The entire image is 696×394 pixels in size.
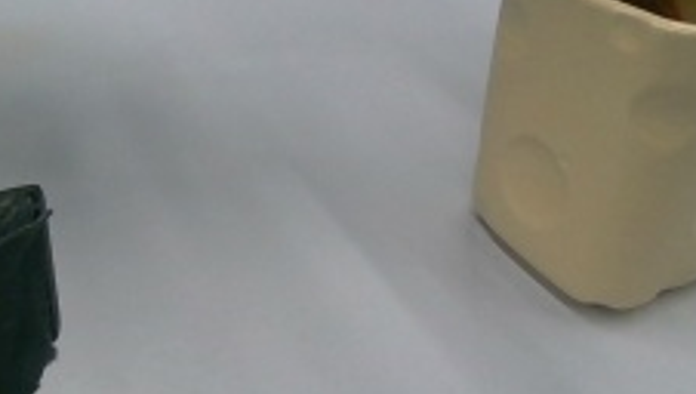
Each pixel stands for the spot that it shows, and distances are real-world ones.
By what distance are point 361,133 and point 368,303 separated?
11.6 centimetres

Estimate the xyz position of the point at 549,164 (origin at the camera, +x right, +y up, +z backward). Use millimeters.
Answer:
(66, 11, -223)

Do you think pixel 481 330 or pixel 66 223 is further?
pixel 66 223

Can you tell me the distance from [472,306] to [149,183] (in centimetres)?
15.2

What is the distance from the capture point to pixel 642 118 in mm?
191

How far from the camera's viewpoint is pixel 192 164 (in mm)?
311

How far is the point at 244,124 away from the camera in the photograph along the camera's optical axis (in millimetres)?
340

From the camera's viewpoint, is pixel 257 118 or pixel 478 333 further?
pixel 257 118

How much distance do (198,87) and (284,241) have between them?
0.139 metres

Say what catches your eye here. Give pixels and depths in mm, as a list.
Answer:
- cup [626,149]: 197 mm

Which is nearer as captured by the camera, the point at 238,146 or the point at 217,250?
the point at 217,250

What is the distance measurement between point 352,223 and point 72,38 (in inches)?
9.84

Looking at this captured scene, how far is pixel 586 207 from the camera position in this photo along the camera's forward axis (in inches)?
8.49

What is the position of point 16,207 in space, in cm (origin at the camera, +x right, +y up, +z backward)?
(-4.1, -0.1, -8.1)

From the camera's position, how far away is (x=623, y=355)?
0.742ft

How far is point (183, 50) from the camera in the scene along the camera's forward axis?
404mm

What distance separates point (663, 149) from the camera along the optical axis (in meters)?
0.194

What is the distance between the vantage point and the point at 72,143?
12.68 inches
